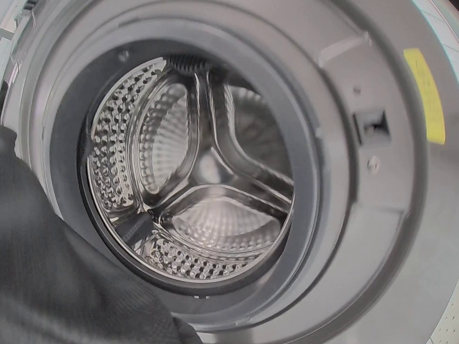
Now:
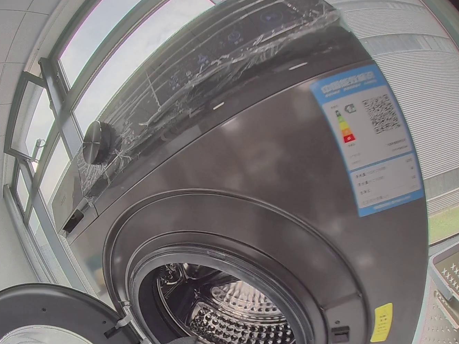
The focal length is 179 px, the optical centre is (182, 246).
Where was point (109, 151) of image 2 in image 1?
out of view
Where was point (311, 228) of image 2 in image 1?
out of view
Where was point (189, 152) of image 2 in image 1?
out of view
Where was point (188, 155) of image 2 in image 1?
out of view
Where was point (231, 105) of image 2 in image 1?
out of view
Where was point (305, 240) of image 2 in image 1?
out of view
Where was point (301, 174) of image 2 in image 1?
out of view
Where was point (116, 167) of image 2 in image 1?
out of view
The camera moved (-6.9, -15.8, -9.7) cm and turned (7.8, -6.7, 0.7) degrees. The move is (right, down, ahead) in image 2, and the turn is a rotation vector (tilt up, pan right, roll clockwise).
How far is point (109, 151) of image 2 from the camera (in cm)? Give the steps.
In image 1: out of view, so can't triangulate
Depth by eye: about 19.8 cm
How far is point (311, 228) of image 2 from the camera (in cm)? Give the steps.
In image 1: out of view, so can't triangulate
Depth by eye: about 13.0 cm
